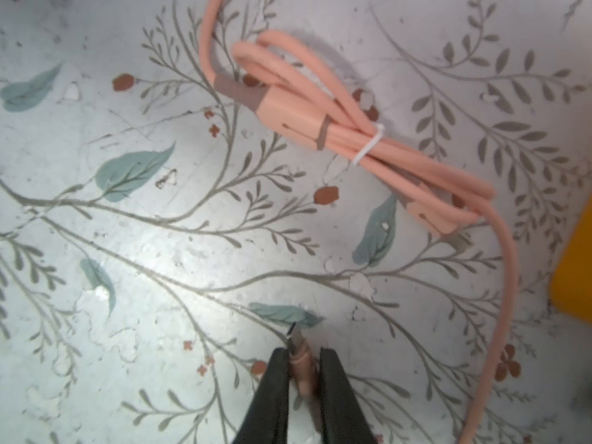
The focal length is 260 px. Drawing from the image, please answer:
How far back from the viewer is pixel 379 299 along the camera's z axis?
99mm

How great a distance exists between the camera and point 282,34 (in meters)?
0.091

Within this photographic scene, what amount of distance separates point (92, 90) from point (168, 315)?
8.3 centimetres

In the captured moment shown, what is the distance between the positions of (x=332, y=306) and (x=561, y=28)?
12.6cm

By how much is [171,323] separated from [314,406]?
0.206 feet

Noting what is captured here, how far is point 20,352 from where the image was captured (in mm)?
106

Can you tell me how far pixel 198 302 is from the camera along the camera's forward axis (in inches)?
4.02

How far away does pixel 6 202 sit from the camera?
10.2 centimetres

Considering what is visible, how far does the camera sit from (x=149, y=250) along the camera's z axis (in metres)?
0.101

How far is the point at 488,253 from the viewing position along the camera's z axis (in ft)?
0.316

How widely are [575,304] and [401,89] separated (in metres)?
0.094

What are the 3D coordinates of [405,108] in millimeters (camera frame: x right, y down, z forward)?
(40, -39, 94)

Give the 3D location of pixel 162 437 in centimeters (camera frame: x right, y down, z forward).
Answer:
(-5.3, 8.0, 10.7)

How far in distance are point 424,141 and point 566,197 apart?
0.057 metres

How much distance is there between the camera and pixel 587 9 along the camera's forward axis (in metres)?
0.089

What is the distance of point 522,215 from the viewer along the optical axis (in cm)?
9.5

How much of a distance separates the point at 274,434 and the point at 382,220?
0.070m

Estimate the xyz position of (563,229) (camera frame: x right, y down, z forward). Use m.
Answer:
(0.101, 0.002, 0.095)
